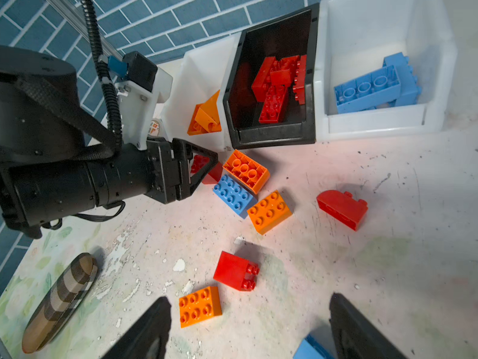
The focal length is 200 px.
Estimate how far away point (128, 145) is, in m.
0.200
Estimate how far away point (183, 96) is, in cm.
37.0
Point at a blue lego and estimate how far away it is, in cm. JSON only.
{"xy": [232, 193], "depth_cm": 29.1}
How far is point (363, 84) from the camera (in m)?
0.240
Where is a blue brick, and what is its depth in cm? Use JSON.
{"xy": [232, 20], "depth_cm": 46.7}
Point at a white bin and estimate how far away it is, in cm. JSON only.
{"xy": [365, 29], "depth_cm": 29.1}
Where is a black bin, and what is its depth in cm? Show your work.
Location: (282, 38)
Endpoints: (268, 146), (272, 20)
Size in pixels = √((272 - 268)² + (146 - 20)²) = 126 px
Real size ≈ 18.6 cm
Depth = focal length × real size / size in pixels = 200 × 18.6 / 126 = 29.5 cm
